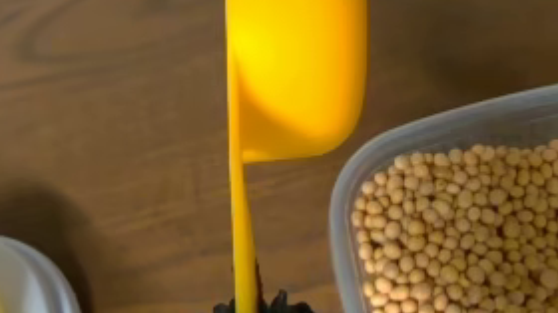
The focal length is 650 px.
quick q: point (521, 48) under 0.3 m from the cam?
Nope

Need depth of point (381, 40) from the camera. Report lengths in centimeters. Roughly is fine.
About 40 cm

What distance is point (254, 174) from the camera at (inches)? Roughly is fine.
About 15 in

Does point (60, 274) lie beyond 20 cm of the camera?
Yep

